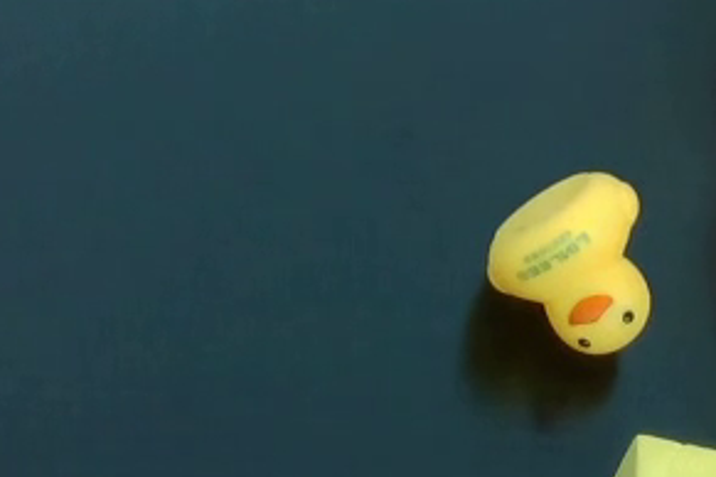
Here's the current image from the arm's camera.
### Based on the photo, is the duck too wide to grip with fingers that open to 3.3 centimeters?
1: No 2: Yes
2

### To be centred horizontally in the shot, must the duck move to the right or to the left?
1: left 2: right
1

